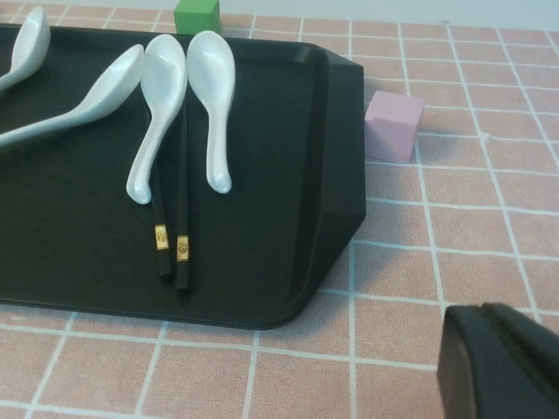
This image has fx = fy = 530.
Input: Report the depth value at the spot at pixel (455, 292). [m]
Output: 0.292
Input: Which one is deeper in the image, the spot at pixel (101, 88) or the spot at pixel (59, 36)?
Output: spot at pixel (59, 36)
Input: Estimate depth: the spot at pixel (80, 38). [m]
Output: 0.483
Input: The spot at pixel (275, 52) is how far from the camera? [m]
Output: 0.469
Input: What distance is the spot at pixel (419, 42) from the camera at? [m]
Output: 0.499
